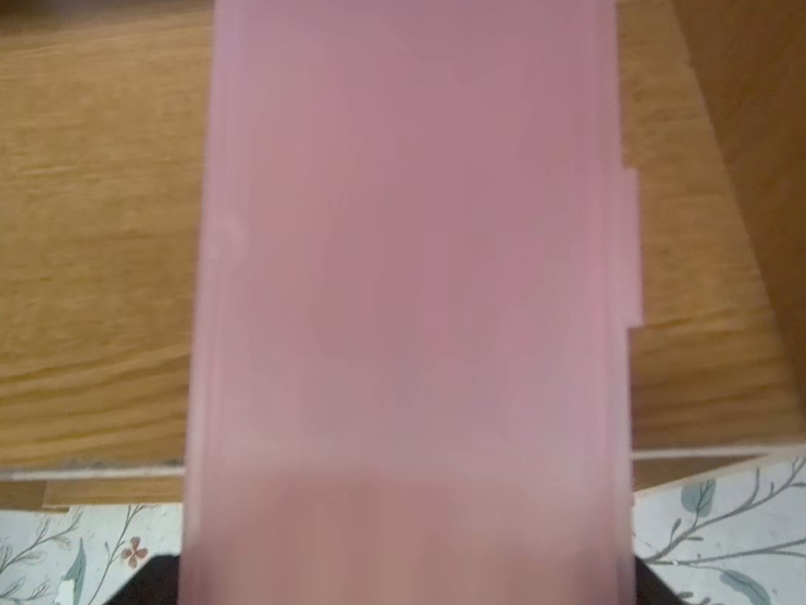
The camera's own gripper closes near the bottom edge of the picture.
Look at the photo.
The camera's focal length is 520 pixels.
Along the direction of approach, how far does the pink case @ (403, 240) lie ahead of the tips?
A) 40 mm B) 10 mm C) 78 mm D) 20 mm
D
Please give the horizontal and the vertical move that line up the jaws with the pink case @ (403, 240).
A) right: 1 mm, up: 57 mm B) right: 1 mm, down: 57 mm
A
